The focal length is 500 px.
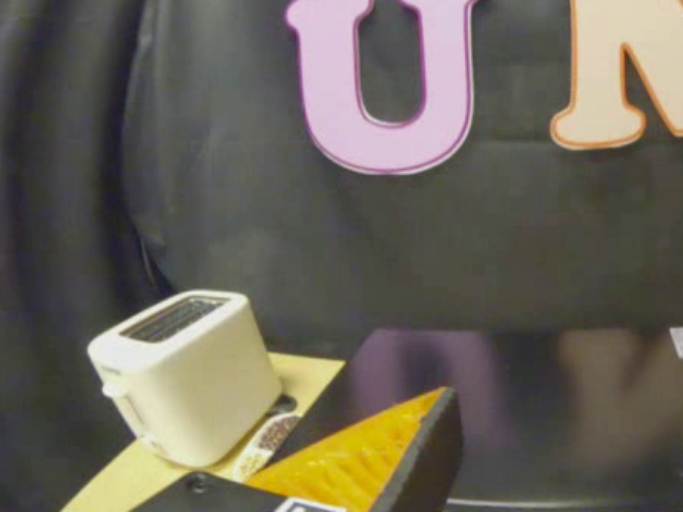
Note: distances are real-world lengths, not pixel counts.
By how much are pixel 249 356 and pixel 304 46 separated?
1.540ft

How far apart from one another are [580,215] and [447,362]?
1.214ft

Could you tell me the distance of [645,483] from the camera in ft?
0.59

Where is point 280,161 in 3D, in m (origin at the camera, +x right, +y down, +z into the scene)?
(-0.098, -0.151, 0.741)

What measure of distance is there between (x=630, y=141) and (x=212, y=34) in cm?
67.4

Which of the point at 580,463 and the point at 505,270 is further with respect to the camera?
the point at 505,270

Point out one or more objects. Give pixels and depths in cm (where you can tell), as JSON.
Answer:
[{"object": "white pop-up toaster", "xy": [184, 376]}, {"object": "black toaster oven", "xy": [553, 391], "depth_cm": 27.6}]

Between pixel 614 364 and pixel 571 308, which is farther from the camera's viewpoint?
pixel 571 308

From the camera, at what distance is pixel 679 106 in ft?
1.59

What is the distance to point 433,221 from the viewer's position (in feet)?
2.20

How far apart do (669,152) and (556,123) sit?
154 millimetres

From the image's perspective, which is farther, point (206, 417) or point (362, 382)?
point (206, 417)

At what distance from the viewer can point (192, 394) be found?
1.634ft

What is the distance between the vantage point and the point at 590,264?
603mm

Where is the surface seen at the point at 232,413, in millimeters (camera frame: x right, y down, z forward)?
(-145, 200, 551)

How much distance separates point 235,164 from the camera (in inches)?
30.61

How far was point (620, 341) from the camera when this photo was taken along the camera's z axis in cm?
30.8

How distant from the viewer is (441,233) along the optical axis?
2.206 feet
